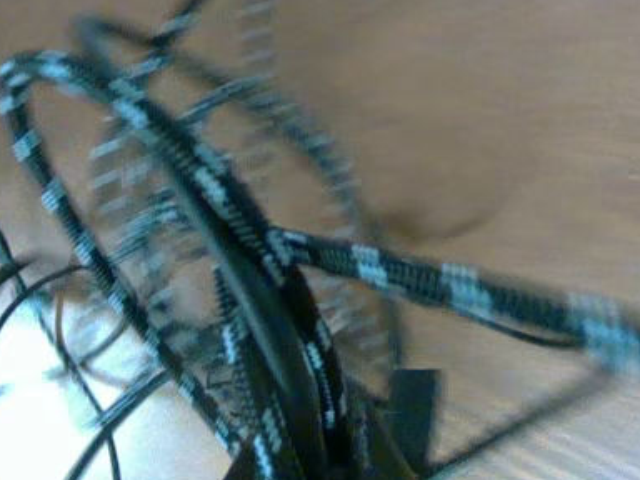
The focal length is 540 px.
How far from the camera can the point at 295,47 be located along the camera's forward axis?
33.4 centimetres

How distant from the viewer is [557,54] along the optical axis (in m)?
0.284

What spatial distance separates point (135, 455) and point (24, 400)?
10.0cm

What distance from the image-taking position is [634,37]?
0.272 meters

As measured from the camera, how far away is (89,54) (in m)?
0.386

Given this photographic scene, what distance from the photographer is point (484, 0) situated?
0.298 meters

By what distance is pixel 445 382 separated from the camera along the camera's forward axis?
0.297 metres

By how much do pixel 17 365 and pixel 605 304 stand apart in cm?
38.6

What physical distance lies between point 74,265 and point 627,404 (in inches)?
13.75

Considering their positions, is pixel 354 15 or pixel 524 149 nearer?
pixel 524 149

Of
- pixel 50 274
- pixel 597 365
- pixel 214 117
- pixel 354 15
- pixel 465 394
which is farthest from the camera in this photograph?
pixel 50 274

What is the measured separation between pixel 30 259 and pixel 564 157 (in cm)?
36.2

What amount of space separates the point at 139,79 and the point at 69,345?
0.626ft

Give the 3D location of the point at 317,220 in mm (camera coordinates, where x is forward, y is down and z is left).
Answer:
(325, -12, 1)

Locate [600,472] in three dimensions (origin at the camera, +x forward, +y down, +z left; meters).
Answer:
(0.270, 0.115, -0.140)

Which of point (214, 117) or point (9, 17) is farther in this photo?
point (9, 17)

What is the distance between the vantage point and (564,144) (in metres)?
0.281

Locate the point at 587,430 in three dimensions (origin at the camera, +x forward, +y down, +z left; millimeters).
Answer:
(273, 96, -135)

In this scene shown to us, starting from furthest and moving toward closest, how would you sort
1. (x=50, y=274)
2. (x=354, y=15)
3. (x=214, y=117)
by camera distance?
(x=50, y=274) → (x=214, y=117) → (x=354, y=15)

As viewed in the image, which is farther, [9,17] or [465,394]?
[9,17]

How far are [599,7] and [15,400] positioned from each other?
1.482 feet

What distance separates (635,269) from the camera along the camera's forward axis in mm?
268

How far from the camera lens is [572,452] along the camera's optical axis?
0.274 metres
